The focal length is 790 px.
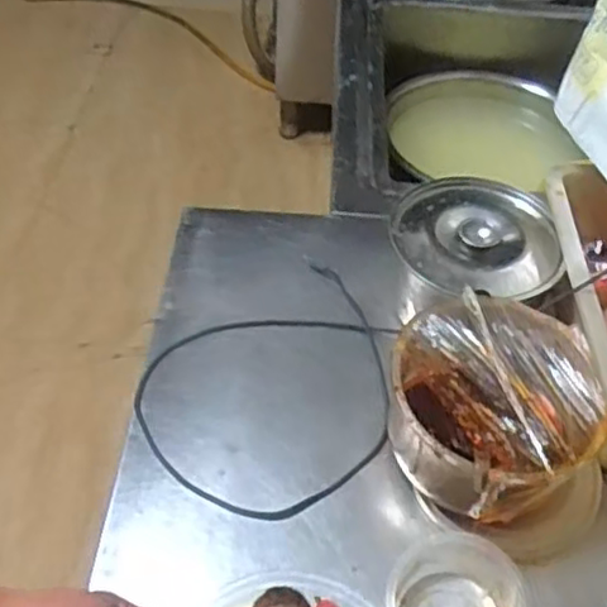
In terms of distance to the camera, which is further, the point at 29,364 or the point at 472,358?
the point at 29,364

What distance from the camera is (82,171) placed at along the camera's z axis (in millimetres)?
2457

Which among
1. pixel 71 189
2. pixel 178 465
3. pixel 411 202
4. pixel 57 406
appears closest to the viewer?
pixel 178 465

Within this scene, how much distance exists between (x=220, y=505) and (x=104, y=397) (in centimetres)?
115.8

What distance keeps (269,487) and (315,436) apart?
0.200ft

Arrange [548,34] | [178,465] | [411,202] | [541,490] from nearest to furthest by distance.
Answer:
[541,490], [178,465], [411,202], [548,34]

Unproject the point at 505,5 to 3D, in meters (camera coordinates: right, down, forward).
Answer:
(0.371, -0.548, 1.385)

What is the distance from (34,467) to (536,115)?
121.9 cm

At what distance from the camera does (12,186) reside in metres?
2.39

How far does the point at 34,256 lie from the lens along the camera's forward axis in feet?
7.11

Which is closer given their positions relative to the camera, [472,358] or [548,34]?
[472,358]

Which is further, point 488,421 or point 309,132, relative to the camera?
point 309,132

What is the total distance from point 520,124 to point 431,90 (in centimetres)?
17.6

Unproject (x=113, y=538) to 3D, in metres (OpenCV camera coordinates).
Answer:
(-0.148, 0.183, 0.654)

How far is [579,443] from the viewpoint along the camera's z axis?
0.61 meters

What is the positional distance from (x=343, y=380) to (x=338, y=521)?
14.0cm

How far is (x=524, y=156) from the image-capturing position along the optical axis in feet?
4.46

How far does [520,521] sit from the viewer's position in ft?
2.16

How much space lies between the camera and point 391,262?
33.99 inches

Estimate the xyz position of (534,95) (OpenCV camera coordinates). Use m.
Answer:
(0.419, -0.377, 1.374)

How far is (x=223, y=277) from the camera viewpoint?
86.3 cm

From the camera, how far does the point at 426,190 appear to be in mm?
820

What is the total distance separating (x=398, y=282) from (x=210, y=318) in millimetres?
200
